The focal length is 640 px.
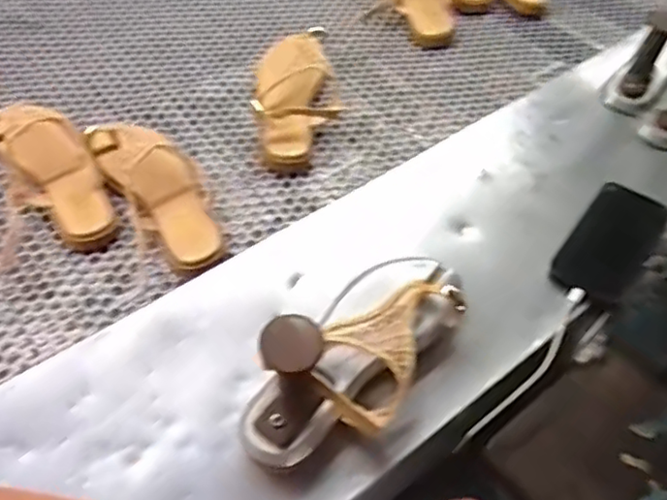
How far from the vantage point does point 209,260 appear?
611 millimetres

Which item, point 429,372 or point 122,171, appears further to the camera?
point 122,171

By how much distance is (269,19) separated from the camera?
2.956 ft

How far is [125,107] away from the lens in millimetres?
796

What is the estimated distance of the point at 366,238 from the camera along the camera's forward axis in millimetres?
637

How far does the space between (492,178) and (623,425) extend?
0.911ft

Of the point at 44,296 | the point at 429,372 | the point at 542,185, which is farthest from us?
the point at 542,185

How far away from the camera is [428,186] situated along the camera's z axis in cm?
67.9

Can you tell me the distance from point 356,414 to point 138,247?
28.5 centimetres

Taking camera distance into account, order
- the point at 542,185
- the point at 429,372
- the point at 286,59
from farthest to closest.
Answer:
the point at 286,59
the point at 542,185
the point at 429,372

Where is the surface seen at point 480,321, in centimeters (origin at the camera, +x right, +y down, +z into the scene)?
(13.3, 6.5, 57.9)

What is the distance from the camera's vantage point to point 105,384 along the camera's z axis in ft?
1.69

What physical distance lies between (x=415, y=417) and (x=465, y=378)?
0.06m

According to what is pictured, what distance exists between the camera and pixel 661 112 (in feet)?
2.42

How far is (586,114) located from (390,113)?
0.23m

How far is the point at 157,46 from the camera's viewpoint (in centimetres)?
86.2

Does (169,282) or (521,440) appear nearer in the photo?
(521,440)

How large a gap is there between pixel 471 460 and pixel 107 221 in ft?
1.36

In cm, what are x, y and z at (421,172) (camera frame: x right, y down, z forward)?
(9.5, -8.3, 69.0)

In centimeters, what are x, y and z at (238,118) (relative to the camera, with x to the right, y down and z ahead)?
(-11.7, -16.1, 78.1)

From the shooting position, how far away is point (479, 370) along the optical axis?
552mm

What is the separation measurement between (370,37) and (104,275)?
1.634 feet
